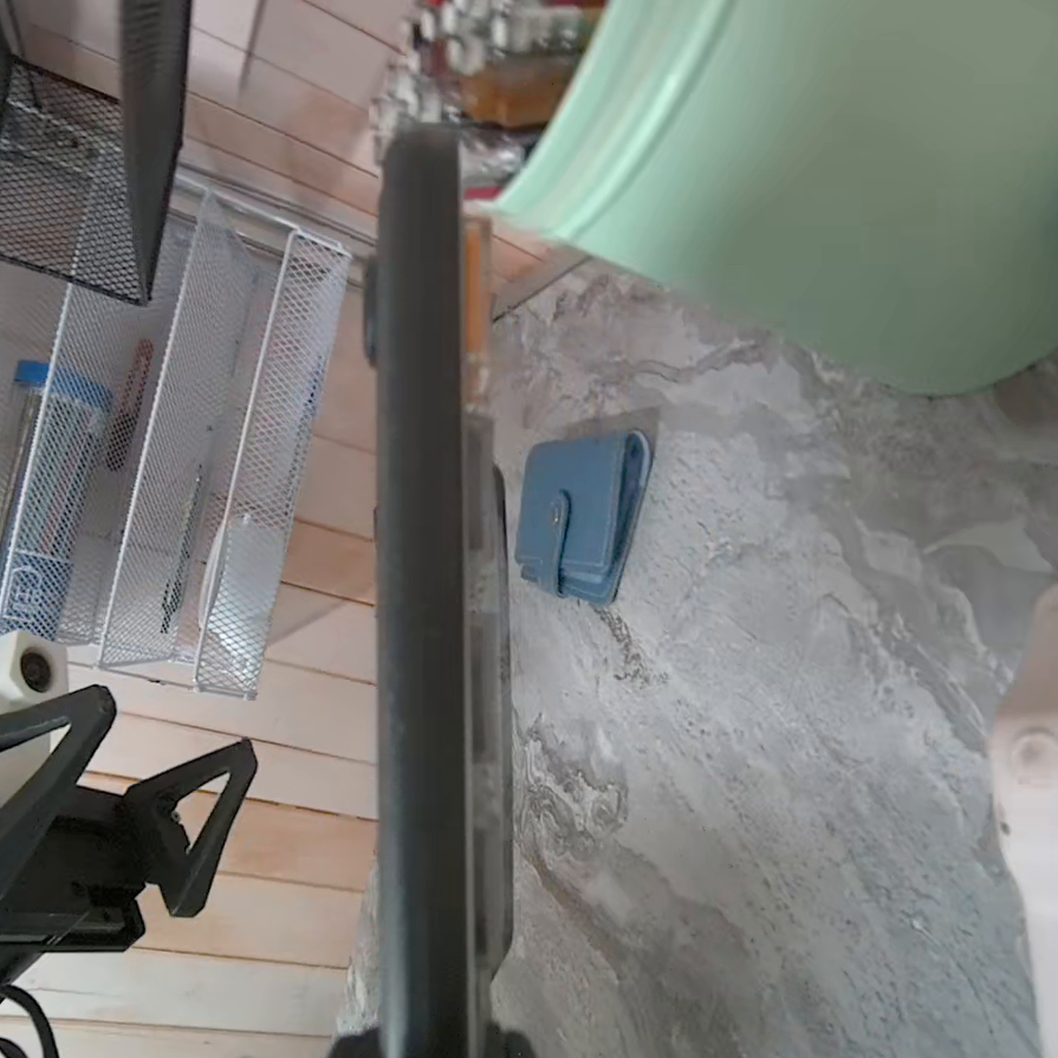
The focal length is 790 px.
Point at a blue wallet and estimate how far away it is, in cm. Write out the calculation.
Location: (581, 476)
Edges: (559, 593), (594, 437)
Span in the image = sqrt((594 - 559)**2 + (593 - 437)**2) = 160 px
Real span ~ 8.1 cm
Distance from the camera = focal length * real span / span in the image = 790 * 8.1 / 160 = 40.0 cm
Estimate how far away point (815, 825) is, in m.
0.258
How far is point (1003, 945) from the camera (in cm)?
19.9
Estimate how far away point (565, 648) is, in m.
0.434
